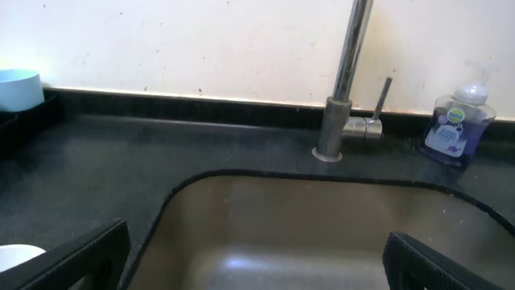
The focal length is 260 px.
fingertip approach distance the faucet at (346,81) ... 0.299 meters
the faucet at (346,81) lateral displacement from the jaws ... 0.120 meters right
